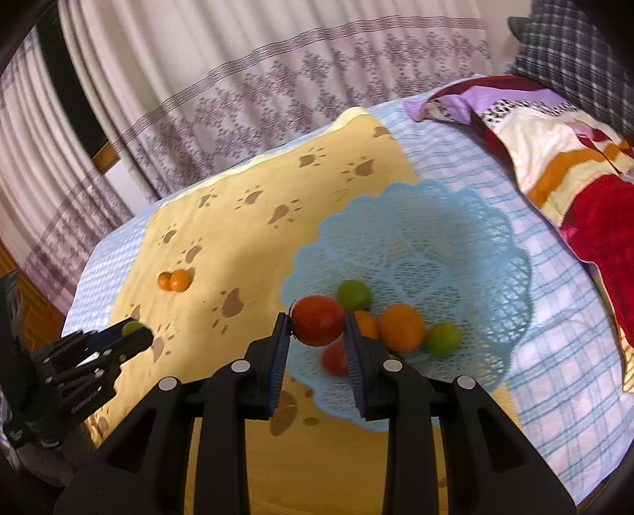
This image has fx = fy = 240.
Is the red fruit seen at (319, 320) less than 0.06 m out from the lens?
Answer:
no
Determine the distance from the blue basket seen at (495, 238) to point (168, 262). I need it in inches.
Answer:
20.7 in
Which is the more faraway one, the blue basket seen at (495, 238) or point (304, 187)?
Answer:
point (304, 187)
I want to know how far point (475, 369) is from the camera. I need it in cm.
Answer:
12.9 cm
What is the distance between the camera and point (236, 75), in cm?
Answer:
62.6 cm
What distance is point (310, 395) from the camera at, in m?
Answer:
0.189 m
